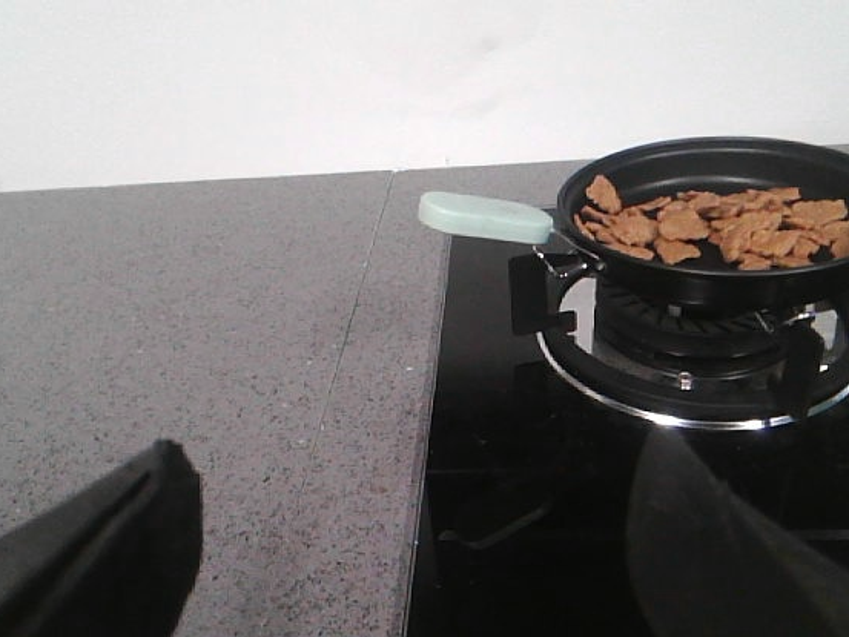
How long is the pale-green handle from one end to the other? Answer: Best guess, 63 mm.
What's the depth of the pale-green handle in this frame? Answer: Roughly 331 mm from the viewpoint.
